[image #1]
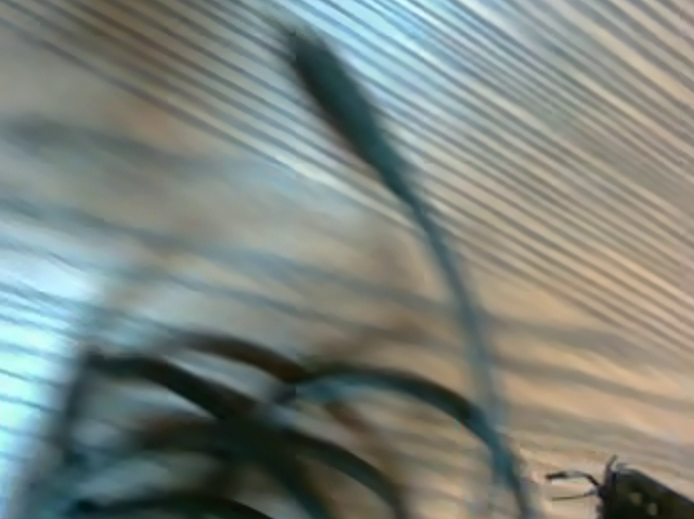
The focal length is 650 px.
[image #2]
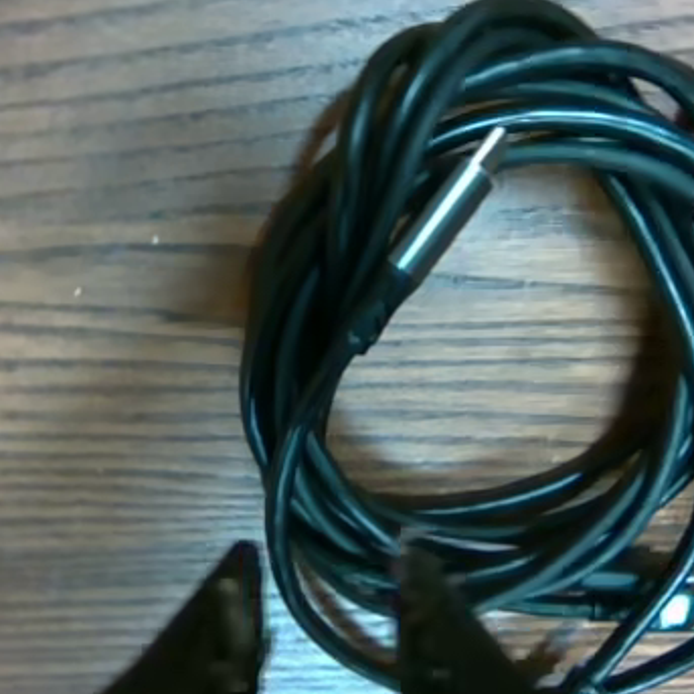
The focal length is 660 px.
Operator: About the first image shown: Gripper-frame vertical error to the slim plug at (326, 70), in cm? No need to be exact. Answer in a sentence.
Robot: In the eye-in-hand camera, the up/down gap between the gripper's aim and the slim plug at (326, 70) is 5 cm up.
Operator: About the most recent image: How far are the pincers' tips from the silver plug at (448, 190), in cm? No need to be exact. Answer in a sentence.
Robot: The distance from the fingertips to the silver plug at (448, 190) is 7 cm.
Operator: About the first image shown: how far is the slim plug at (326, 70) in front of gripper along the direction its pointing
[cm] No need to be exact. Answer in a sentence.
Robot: Measured along the approach axis, the fingertips are short of the slim plug at (326, 70) by 7 cm.
